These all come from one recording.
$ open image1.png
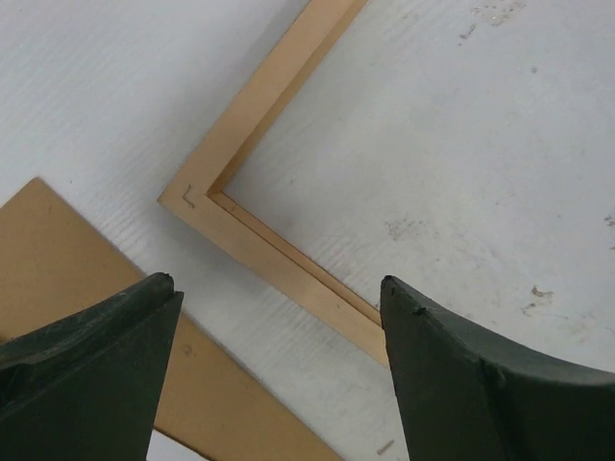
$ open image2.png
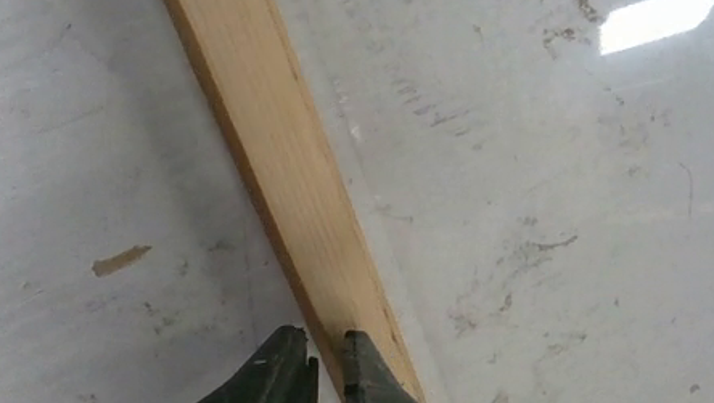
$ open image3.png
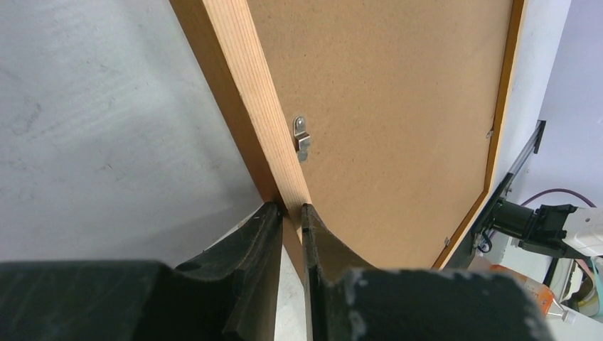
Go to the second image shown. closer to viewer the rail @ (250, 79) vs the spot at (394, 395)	The spot at (394, 395)
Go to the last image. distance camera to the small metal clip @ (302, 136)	0.151 metres
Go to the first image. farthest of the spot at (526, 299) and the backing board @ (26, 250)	The spot at (526, 299)
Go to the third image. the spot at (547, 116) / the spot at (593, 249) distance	0.384 metres
